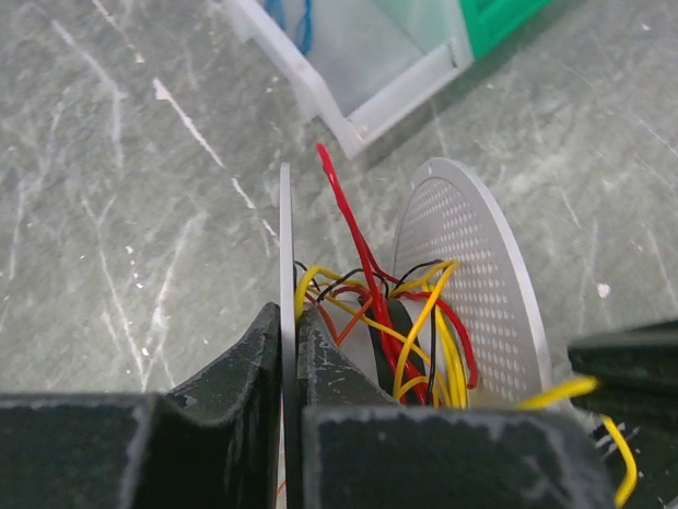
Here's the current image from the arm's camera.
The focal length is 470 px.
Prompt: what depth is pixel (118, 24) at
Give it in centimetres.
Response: About 40.1 cm.

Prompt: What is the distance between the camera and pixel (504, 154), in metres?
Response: I'd estimate 0.380 m.

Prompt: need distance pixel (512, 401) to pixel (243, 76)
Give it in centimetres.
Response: About 34.5 cm.

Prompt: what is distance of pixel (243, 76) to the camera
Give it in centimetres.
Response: It's about 39.2 cm away.

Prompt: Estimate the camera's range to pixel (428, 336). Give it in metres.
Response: About 0.182 m from the camera.

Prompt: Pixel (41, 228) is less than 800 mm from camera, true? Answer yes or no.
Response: Yes.

